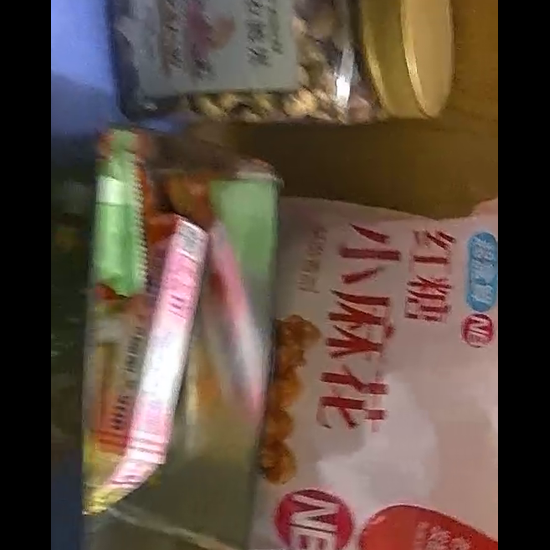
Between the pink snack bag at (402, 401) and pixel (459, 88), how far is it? Straight line: 0.166 meters.
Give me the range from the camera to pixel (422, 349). 0.283 meters.
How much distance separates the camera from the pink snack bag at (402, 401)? Maybe 0.288 meters.
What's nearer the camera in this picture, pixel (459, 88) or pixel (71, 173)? Pixel (71, 173) is closest.
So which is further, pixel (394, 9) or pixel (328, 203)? Pixel (328, 203), by depth.
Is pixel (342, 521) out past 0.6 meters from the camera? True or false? False
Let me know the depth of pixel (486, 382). Close to 0.274 meters.
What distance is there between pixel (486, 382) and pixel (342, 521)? About 0.104 meters apart.
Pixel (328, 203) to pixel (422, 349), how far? Approximately 0.092 meters.
